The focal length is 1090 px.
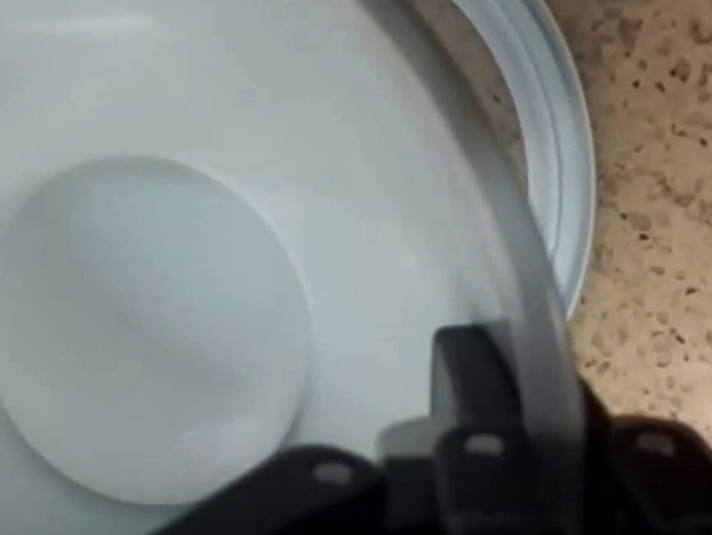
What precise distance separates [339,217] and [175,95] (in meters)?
0.038

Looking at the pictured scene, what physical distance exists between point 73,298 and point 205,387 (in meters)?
0.034

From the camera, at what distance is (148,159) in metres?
0.220

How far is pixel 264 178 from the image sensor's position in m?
0.209

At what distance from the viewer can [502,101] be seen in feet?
1.004

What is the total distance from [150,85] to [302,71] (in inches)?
1.53

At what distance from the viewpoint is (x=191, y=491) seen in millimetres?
233

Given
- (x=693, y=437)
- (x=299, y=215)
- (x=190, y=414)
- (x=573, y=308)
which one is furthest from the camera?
(x=573, y=308)

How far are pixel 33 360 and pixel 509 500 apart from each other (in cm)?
14.9

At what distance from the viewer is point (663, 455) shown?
12.7 cm

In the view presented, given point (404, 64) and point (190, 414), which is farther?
point (190, 414)

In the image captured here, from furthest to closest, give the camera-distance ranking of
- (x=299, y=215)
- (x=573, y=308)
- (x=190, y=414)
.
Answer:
1. (x=573, y=308)
2. (x=190, y=414)
3. (x=299, y=215)

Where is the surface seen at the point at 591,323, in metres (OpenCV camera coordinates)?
(0.065, 0.016, 0.304)

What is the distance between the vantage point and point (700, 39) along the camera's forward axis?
11.69 inches

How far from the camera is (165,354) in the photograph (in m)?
0.230

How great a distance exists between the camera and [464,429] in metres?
0.132

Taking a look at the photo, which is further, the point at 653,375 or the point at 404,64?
the point at 653,375

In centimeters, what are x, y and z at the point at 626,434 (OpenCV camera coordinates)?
(3.3, 2.0, 13.2)

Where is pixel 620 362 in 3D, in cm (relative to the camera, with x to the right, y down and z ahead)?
(7.3, 2.6, 30.3)

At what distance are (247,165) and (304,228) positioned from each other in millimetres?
16

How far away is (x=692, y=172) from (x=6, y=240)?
0.180 metres

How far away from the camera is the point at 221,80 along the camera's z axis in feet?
0.629

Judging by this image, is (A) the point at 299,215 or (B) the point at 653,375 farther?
(B) the point at 653,375
